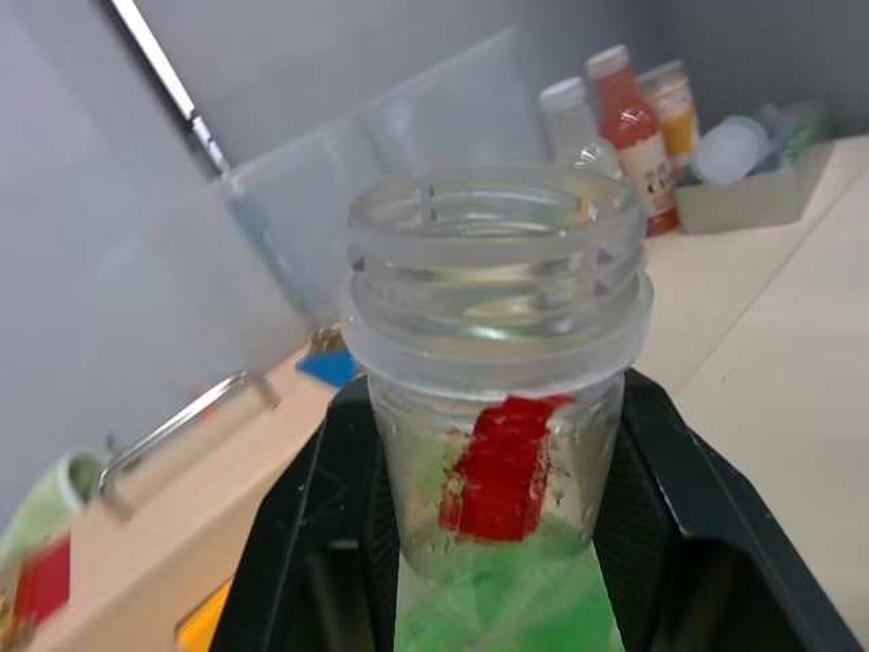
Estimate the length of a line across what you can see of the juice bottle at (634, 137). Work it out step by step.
Real size: about 19.1 cm
Edge pixels: (597, 54), (675, 227)
Apparent size = sqrt((675 - 597)^2 + (227 - 54)^2) = 190 px
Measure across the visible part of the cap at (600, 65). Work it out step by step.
Real size: about 4.2 cm
Edge pixels: (586, 71), (628, 54)
Apparent size = sqrt((628 - 586)^2 + (71 - 54)^2) = 45 px
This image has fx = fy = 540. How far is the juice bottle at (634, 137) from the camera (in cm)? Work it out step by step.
Distance from the camera = focal length * real size / apparent size = 540 * 19.1 / 190 = 54.3 cm
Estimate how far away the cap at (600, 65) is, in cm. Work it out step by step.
Distance from the camera = focal length * real size / apparent size = 540 * 4.2 / 45 = 50.4 cm
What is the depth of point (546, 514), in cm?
6.6
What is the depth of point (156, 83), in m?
0.601
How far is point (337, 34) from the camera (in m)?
0.770
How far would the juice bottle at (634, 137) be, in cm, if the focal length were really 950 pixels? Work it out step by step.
Distance from the camera = focal length * real size / apparent size = 950 * 19.1 / 190 = 95.5 cm
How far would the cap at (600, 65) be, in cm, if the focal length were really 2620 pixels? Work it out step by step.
Distance from the camera = focal length * real size / apparent size = 2620 * 4.2 / 45 = 244.5 cm
